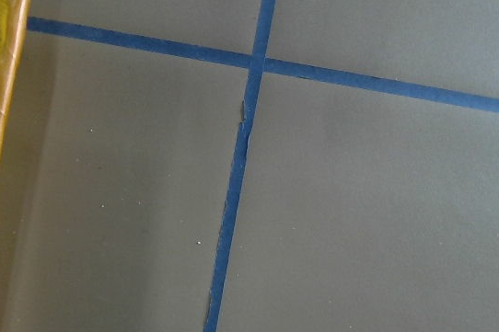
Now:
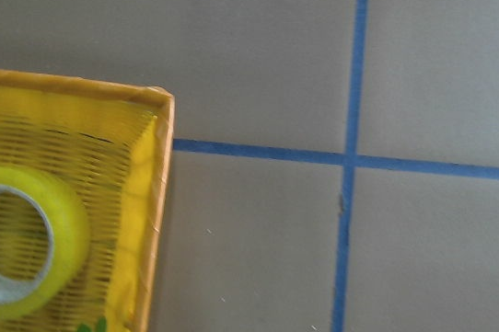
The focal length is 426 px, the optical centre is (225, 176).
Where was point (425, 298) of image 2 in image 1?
[325, 223]
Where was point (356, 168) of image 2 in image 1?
[264, 73]
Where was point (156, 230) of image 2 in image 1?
[2, 113]
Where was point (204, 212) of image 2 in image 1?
[87, 109]
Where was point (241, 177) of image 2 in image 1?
[132, 72]
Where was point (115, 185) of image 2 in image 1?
out of view
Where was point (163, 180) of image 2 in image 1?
[13, 56]
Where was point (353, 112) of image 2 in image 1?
[266, 8]
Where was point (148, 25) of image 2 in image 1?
out of view
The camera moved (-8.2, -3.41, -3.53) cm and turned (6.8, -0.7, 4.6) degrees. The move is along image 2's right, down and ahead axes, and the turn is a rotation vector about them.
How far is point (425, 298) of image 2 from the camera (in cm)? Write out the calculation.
Match in image 1: (325, 223)
Lens distortion: small
Without the rotation = (325, 223) rotated by (-6.8, 0.7, -4.6) degrees = (338, 267)
Parallax in x = 338 − 425 = -87 px
Pixels from centre = 338 − 225 = 113 px
Depth = (focal length × move right − pixels from centre × move ahead) / parallax = (426 × (-8.2) − 113 × (-3.53)) / (-87) = (-3493.2 − (-398.89)) / (-87) = -3094.31 / (-87) = 35.6 cm
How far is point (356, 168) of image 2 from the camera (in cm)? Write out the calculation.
Match in image 1: (264, 73)
Lens distortion: small
Without the rotation = (264, 73) rotated by (-6.8, 0.7, -4.6) degrees = (262, 122)
Parallax in x = 262 − 356 = -94 px
Pixels from centre = 262 − 225 = 37 px
Depth = (focal length × move right − pixels from centre × move ahead) / parallax = (426 × (-8.2) − 37 × (-3.53)) / (-94) = (-3493.2 − (-130.61)) / (-94) = -3362.59 / (-94) = 35.8 cm
